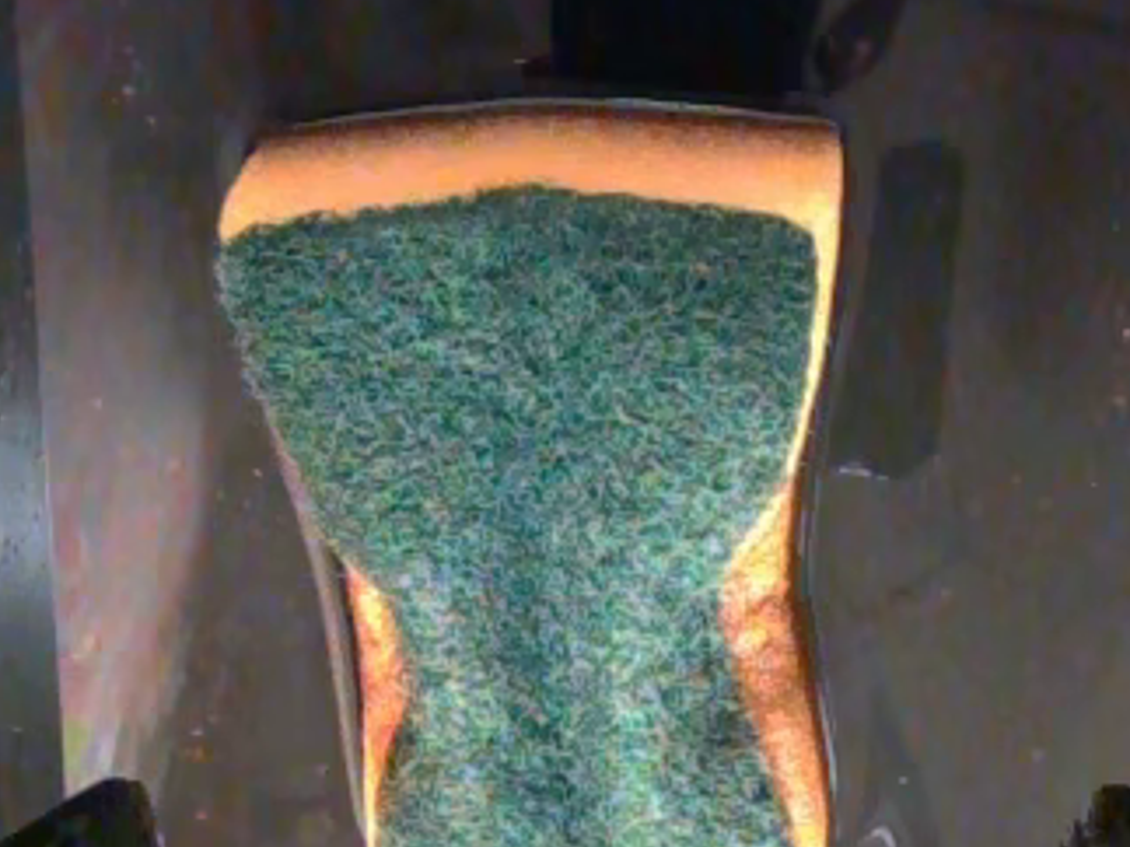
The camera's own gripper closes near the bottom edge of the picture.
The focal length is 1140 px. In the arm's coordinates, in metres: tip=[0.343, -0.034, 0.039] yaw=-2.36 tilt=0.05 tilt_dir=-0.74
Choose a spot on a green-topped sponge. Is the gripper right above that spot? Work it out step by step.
Green-topped sponge: pixel (551, 512)
Where the gripper would land: (605, 735)
Offset right in the image ≈ -0.005 m
Offset up in the image ≈ 0.023 m
Image right, in the arm's axes = (cos(yaw), sin(yaw)) = (cos(-2.36), sin(-2.36)) = (-0.710, -0.704)
Image up, in the arm's axes = (-sin(yaw), cos(yaw)) = (0.704, -0.710)
Move = offset right × image right + offset up × image up = -0.005 × (-0.710, -0.704) + 0.023 × (0.704, -0.710) = (0.020, -0.013) m
Target = tip + move = (0.343, -0.034) + (0.020, -0.013) = (0.363, -0.047) m
Length of the move = √(0.020² + (-0.013)²) = 0.024 m
Lined up (within 0.02 m)? 0.024 ≥ 0.02, so no
